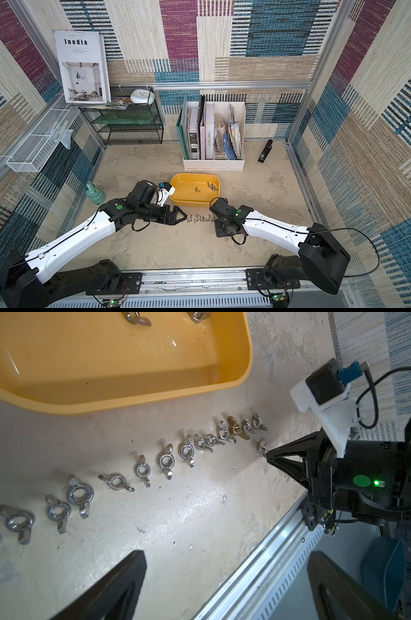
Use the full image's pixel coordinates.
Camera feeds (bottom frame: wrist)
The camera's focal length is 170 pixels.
Question: The distance from the gripper fingertips to the silver wing nut at (262, 444) is what? (Unit: centimeters) Reply in plain English.
Answer: The gap from the gripper tips to the silver wing nut at (262, 444) is around 24.7 centimetres.

